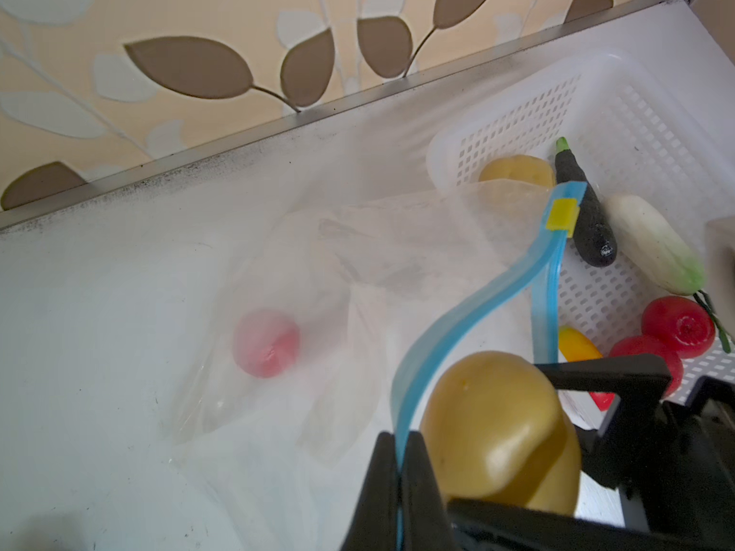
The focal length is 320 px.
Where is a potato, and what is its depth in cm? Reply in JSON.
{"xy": [494, 424], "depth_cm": 10.9}
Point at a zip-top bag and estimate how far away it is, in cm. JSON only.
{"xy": [319, 258], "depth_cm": 37.9}
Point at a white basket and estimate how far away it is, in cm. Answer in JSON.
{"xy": [518, 120], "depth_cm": 35.0}
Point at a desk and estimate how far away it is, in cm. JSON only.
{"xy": [65, 304], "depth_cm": 35.4}
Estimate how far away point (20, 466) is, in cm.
31.3
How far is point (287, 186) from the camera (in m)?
0.401
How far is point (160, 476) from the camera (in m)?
0.316
